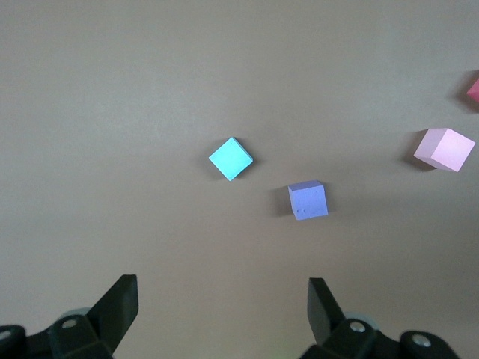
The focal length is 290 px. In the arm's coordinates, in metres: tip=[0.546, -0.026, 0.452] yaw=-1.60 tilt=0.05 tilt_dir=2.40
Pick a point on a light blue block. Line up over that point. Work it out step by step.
Light blue block: pixel (230, 158)
Where the gripper would land: (244, 184)
Offset right in the picture ≈ -0.023 m
Offset up in the picture ≈ 0.058 m
Picture right, in the arm's axes = (cos(yaw), sin(yaw)) = (cos(-1.60), sin(-1.60)) = (-0.029, -1.000)
Picture up, in the arm's axes = (-sin(yaw), cos(yaw)) = (1.000, -0.029)
Move = offset right × picture right + offset up × picture up = -0.023 × (-0.029, -1.000) + 0.058 × (1.000, -0.029) = (0.059, 0.021) m
New position = tip + move = (0.546, -0.026) + (0.059, 0.021) = (0.605, -0.005) m
Length of the move = √(0.059² + 0.021²) = 0.063 m
Lined up to begin with (within 0.02 m)? 0.063 ≥ 0.02, so no
